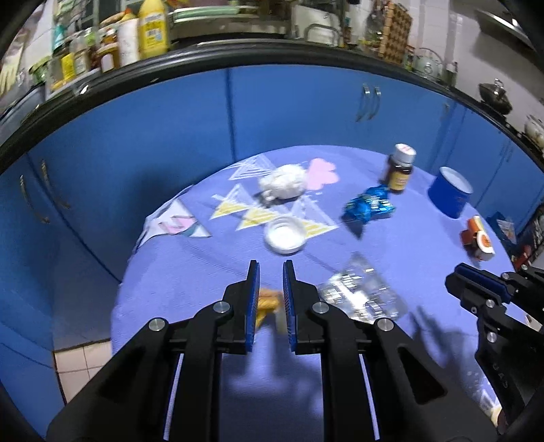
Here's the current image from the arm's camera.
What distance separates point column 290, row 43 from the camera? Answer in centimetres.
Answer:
Around 29.3 cm.
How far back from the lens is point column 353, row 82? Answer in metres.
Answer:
About 0.387 m.
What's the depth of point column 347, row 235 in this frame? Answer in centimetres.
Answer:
It's about 22.2 cm away.
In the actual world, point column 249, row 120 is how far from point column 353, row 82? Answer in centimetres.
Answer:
Estimated: 27.5 cm.
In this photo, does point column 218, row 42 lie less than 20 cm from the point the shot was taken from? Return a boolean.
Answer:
False
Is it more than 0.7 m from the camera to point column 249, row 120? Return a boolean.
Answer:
False
